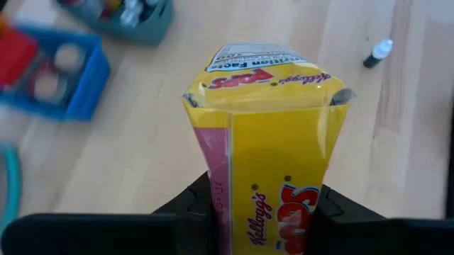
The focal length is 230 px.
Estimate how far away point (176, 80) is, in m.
0.337
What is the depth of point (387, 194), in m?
0.284
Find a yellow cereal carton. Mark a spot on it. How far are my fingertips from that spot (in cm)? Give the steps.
Where the fingertips would meet: pixel (250, 170), depth ≈ 11.0 cm
Yellow cereal carton: pixel (267, 105), depth ≈ 5.5 cm
Forward = object depth - fingertip depth = 5.5 - 11.0 = -5.5 cm
Right of the fingertips ≈ -0.1 cm
Down from the fingertips ≈ -2.5 cm
Straight-line distance = sqrt(forward^2 + right^2 + down^2) = sqrt((-5.5)^2 + (-0.1)^2 + (-2.5)^2) = 6.0 cm
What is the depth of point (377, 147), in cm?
29.8
